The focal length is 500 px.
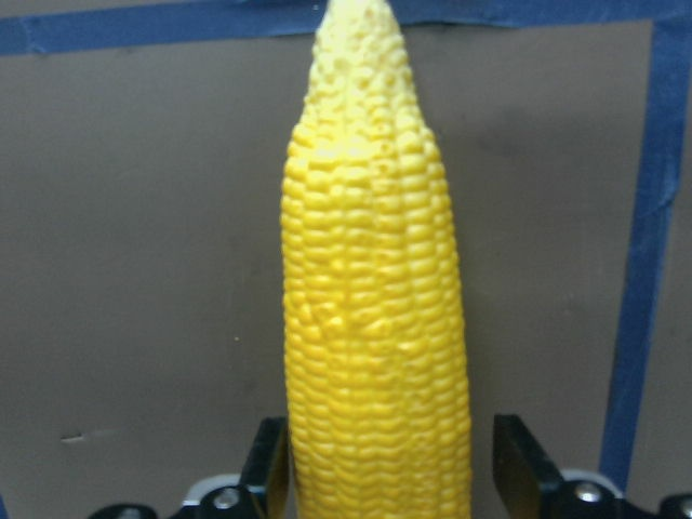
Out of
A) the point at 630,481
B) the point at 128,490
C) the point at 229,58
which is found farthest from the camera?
the point at 128,490

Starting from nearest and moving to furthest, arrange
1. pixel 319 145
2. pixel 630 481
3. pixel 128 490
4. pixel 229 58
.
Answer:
pixel 319 145, pixel 229 58, pixel 630 481, pixel 128 490

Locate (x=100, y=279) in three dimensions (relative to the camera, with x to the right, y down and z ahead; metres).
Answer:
(-0.083, 0.007, 0.166)

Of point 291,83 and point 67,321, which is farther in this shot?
point 67,321

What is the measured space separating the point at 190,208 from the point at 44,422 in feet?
0.35

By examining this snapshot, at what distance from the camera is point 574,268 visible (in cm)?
14.6

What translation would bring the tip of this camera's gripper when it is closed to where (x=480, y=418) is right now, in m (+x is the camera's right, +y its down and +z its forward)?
(0.031, -0.005, 0.005)

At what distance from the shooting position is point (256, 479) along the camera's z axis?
0.375 feet

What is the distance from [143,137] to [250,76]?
3.8cm

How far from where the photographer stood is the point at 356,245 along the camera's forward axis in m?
0.11

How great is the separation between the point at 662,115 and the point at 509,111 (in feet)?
0.13

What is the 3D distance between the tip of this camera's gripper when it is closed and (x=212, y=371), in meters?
0.06

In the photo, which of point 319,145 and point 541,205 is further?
point 541,205

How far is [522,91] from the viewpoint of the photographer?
13.2 cm

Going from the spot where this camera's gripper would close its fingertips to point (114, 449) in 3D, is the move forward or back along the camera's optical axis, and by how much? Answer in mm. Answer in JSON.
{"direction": "forward", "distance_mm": 28}

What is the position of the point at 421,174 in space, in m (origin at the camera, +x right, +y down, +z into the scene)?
(0.016, -0.019, 0.110)

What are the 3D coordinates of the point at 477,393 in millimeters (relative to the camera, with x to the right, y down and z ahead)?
(41, 44, 162)

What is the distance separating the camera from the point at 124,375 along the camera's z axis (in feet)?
0.58

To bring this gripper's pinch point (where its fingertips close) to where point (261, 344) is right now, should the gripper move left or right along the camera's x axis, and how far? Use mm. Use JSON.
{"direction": "left", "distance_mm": 42}

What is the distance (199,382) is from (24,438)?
3.16 inches

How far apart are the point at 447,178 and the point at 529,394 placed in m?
0.07

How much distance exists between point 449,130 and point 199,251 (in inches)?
3.33

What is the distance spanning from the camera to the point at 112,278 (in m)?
0.17

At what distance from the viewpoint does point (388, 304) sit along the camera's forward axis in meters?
0.11

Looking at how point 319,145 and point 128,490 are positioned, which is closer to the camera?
point 319,145

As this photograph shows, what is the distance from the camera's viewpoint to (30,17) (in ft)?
0.47

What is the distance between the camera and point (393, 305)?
0.11m
